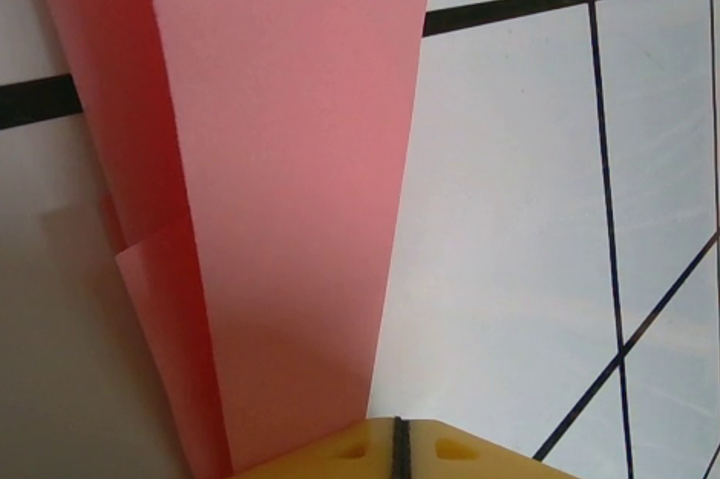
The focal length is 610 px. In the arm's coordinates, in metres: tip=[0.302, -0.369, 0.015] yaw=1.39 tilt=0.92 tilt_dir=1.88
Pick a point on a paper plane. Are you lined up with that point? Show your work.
Paper plane: pixel (287, 132)
Going straight down, the gripper lands at: (366, 434)
Gap right in the picture ≈ -0.019 m
Gap up in the picture ≈ 0.047 m
Picture right, in the arm's axes = (cos(yaw), sin(yaw)) = (cos(1.39), sin(1.39)) = (0.180, 0.984)
Picture up, in the arm's axes = (-sin(yaw), cos(yaw)) = (-0.984, 0.180)
Move = gap right · picture right + gap up · picture up = -0.019 · (0.180, 0.984) + 0.047 · (-0.984, 0.180) = (-0.050, -0.010) m
Goal = tip + move = (0.302, -0.369) + (-0.050, -0.010) = (0.252, -0.379) m
Length of the move = √((-0.050)² + (-0.010)²) = 0.051 m
Lined up (within 0.02 m)? 0.051 ≥ 0.02, so no
